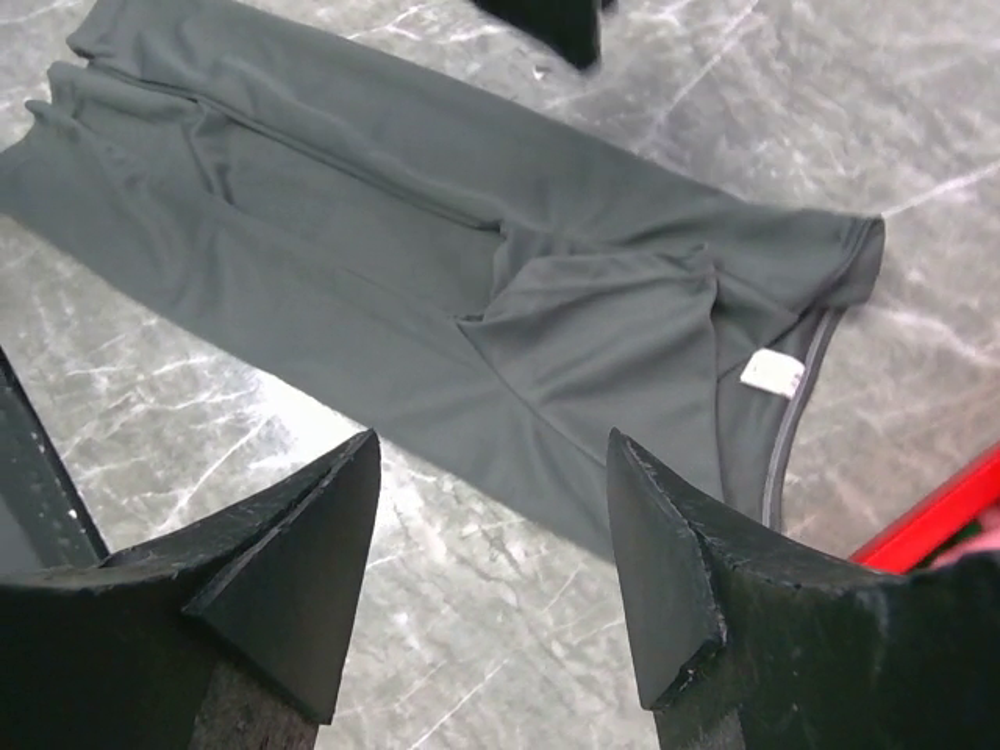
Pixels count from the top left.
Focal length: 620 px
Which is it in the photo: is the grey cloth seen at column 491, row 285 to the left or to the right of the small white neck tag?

Left.

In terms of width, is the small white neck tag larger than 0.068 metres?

No.

